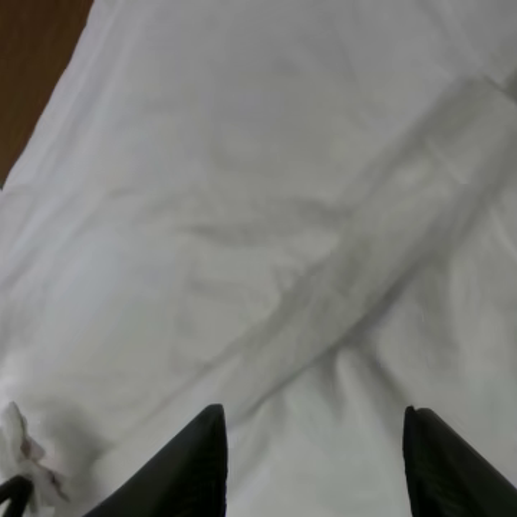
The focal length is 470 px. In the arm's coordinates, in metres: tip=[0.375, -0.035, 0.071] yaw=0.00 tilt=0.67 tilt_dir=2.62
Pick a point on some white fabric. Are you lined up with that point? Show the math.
White fabric: at (316, 234)
Where the gripper would land if lowered straight down: (461, 335)
Error right in the image ≈ -0.063 m
Error up in the image ≈ 0.032 m
Image right, in the arm's axes = (cos(yaw), sin(yaw)) = (cos(0.00), sin(0.00)) = (1.000, 0.000)
Image up, in the arm's axes = (-sin(yaw), cos(yaw)) = (0.000, 1.000)
Move = error right · image right + error up · image up = -0.063 · (1.000, 0.000) + 0.032 · (0.000, 1.000) = (-0.063, 0.032) m
Goal = tip + move = (0.375, -0.035) + (-0.063, 0.032) = (0.312, -0.003) m
Length of the move = √((-0.063)² + 0.032²) = 0.071 m
Lined up (within 0.02 m)? 0.071 ≥ 0.02, so no
